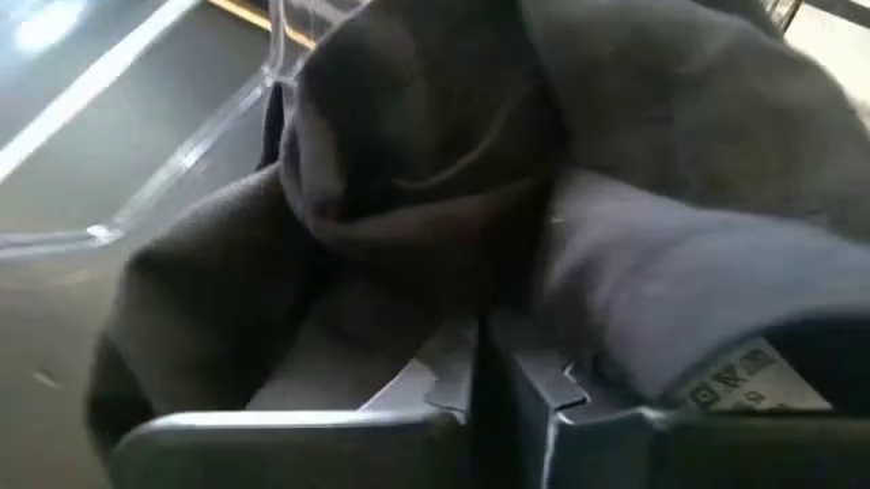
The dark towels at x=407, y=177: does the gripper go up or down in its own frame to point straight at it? Up.
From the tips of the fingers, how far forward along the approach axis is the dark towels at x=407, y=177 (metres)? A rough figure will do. 0.01 m.
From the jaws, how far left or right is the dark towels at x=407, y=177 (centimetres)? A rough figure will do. Left 2 cm.
